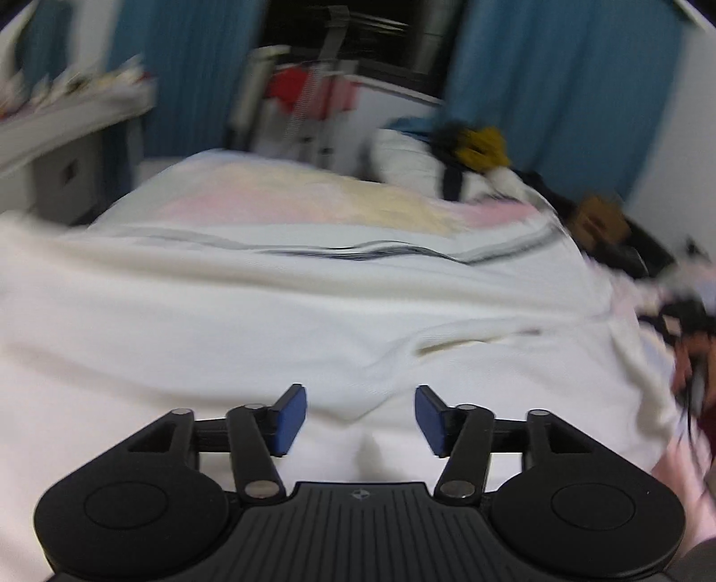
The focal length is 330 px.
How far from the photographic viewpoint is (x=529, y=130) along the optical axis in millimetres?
1395

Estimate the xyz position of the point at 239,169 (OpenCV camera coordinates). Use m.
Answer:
(-0.188, -0.214, 0.463)

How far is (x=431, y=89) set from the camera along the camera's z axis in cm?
146.0

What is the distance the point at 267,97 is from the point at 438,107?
88.1 cm

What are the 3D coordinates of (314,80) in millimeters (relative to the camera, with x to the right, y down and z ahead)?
(-193, -946, 1154)

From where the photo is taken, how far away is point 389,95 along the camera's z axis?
1424 mm

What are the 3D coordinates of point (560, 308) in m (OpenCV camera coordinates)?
(0.297, 0.001, 0.439)

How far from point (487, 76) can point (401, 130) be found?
53.4cm

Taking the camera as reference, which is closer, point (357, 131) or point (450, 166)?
point (450, 166)

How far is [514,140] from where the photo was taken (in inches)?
56.53

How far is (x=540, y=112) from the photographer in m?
1.323

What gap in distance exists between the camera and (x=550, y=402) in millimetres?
288

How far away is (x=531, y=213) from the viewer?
2.126 feet

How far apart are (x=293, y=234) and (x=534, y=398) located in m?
0.327

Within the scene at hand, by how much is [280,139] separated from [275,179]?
1.239 meters

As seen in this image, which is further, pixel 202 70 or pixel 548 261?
pixel 202 70

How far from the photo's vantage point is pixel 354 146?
157.2 cm

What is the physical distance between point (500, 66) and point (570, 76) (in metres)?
0.427

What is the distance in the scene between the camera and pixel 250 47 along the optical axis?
3.965ft

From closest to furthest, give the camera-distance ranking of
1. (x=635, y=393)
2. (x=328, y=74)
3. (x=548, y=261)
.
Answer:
(x=635, y=393) < (x=548, y=261) < (x=328, y=74)

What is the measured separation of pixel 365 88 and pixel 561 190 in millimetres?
1205

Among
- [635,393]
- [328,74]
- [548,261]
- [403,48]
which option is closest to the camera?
[635,393]

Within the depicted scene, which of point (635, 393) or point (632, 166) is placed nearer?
point (635, 393)
